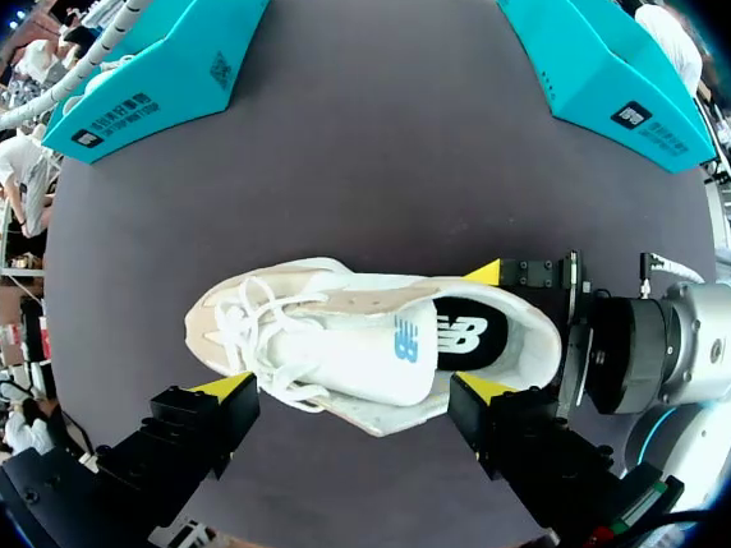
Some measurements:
How far away from the viewer does point <335, 224> sit?
246mm.
At what distance from the camera does point <493, 473> appear?
60mm.
For the log: distance between point <493, 473> and point <415, 259>?
196mm.
